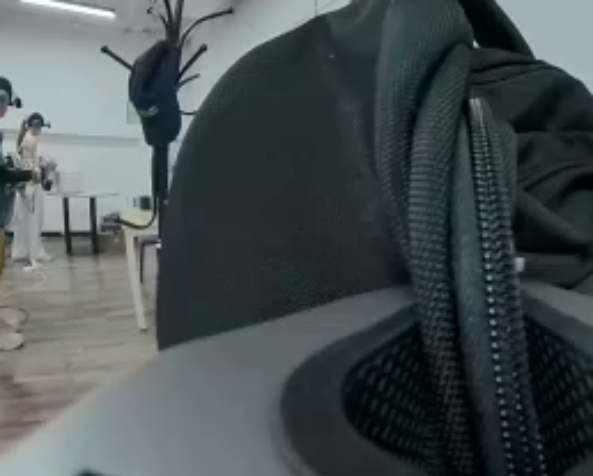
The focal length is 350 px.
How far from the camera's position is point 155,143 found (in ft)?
3.358

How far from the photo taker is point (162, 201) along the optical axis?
1091 mm

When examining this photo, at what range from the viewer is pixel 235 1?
10.964 ft

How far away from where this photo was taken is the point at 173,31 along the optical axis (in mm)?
960

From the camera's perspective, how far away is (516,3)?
0.784 m
